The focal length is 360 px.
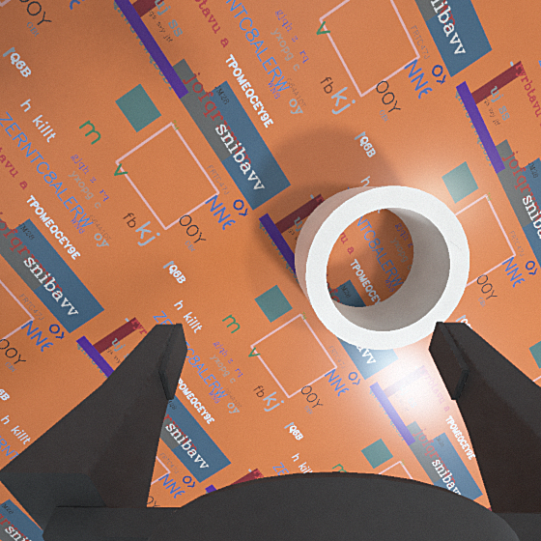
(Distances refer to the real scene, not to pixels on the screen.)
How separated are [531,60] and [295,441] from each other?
1.058 ft

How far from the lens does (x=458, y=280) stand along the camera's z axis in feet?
0.72

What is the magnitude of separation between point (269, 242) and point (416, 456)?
221mm

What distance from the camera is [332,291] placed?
266 millimetres

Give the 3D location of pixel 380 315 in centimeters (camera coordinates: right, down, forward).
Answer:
(7.6, 3.1, 25.0)

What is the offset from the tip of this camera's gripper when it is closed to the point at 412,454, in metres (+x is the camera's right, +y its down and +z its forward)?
(0.107, 0.132, 0.180)

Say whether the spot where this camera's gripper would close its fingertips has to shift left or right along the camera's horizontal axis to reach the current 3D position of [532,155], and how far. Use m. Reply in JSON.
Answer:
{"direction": "right", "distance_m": 0.173}

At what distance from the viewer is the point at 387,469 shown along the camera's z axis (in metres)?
0.30

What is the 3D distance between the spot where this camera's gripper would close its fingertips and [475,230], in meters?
0.20

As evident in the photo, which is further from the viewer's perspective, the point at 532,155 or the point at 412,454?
the point at 412,454

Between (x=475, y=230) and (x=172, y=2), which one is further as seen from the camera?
(x=475, y=230)

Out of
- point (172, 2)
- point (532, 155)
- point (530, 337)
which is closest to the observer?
point (172, 2)

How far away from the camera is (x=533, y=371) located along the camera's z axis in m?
0.29

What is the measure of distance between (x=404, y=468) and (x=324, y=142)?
0.27m

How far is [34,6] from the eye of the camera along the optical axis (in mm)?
214

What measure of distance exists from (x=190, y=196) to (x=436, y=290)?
0.563 ft

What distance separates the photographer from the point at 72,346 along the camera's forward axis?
26.1 centimetres

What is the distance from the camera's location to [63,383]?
0.875 ft

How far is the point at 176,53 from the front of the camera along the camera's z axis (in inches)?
8.85

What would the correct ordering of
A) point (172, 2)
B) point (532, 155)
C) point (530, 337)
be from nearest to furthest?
point (172, 2)
point (532, 155)
point (530, 337)

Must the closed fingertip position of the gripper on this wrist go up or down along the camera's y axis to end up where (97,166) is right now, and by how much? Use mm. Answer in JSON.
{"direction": "up", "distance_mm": 90}

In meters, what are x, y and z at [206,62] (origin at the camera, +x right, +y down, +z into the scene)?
(-0.040, -0.131, 0.227)

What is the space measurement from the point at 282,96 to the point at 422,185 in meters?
0.12

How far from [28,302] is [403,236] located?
26.9 cm

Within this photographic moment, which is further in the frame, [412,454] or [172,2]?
[412,454]

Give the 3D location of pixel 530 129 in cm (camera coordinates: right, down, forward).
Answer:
(18.1, -9.8, 25.1)

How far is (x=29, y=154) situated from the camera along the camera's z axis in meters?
0.23
